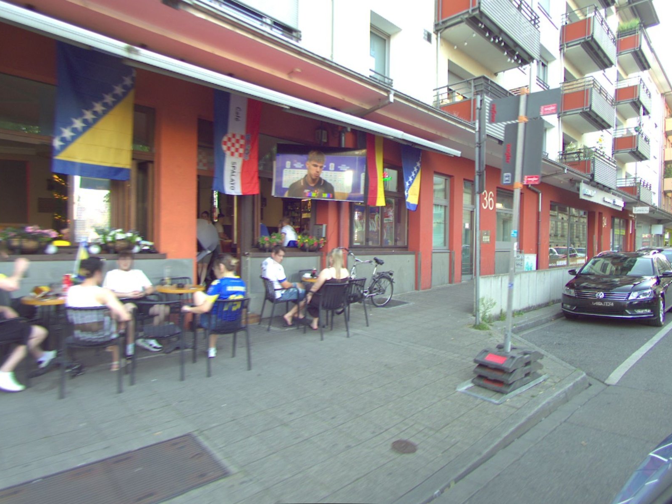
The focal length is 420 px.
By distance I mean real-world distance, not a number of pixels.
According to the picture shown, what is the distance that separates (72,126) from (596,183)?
65.7ft

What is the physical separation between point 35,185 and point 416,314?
11.1 meters

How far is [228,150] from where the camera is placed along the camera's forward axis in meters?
6.55

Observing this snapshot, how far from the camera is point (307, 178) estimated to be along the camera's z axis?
25.4 ft

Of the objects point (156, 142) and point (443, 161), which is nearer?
point (156, 142)

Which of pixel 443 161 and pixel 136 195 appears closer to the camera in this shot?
pixel 136 195

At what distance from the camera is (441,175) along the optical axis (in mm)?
11950

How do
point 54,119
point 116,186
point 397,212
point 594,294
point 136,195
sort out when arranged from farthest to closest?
point 397,212 → point 594,294 → point 136,195 → point 116,186 → point 54,119

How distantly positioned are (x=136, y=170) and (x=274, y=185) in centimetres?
228

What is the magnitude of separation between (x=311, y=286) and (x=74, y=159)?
352 centimetres

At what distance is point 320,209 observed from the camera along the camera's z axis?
27.7ft

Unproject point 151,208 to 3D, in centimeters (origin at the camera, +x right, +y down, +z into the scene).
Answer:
(-278, -64, 624)

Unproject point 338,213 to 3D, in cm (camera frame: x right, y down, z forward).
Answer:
(5, -74, 845)

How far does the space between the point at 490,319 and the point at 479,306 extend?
1380mm

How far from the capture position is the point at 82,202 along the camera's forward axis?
5.66 metres

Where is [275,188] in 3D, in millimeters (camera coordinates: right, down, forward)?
(-1129, -1139, 7710)

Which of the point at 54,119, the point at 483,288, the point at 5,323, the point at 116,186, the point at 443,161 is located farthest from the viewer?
the point at 443,161

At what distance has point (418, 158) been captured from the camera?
1007 centimetres

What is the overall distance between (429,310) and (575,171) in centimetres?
1121

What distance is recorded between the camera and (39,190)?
1166 cm

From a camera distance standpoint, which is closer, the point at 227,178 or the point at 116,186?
the point at 116,186

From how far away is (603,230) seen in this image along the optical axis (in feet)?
78.8

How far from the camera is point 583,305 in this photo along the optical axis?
8.79 m
